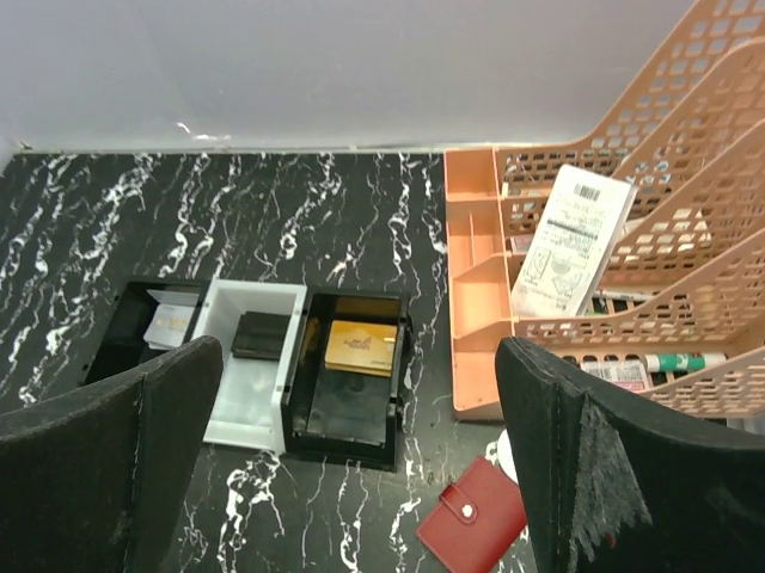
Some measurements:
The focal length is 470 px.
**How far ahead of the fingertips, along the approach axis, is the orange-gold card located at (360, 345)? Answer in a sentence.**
The along-axis distance from the fingertips to the orange-gold card located at (360, 345) works out to 22.9 cm.

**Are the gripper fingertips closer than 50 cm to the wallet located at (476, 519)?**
yes

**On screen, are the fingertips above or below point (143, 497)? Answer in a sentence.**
In the photo, the fingertips are above point (143, 497).

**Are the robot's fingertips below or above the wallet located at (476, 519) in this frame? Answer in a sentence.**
The robot's fingertips appear above the wallet located at (476, 519) in the frame.

